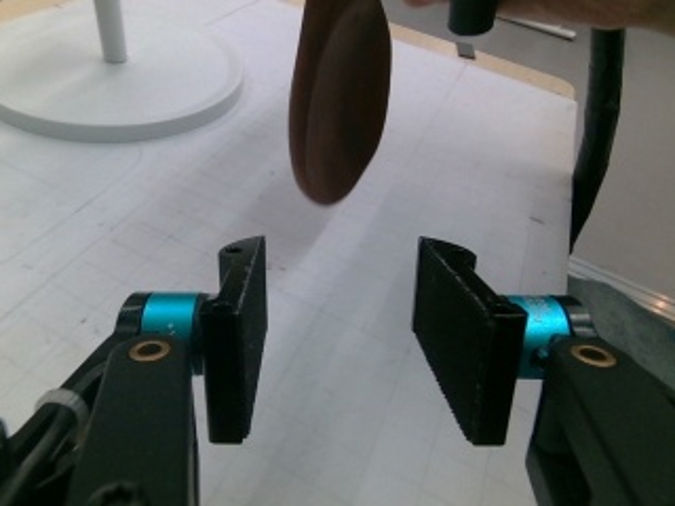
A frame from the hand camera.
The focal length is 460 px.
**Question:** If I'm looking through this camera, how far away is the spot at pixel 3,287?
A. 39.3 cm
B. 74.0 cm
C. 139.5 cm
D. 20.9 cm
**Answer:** D. 20.9 cm

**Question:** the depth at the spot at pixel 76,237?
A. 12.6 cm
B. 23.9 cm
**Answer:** B. 23.9 cm

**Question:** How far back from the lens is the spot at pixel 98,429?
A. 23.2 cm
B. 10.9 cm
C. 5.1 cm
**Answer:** C. 5.1 cm

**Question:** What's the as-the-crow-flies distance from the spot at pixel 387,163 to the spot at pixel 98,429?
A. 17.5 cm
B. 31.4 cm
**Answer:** B. 31.4 cm

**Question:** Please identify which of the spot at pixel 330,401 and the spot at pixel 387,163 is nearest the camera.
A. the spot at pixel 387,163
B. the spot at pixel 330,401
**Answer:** B. the spot at pixel 330,401

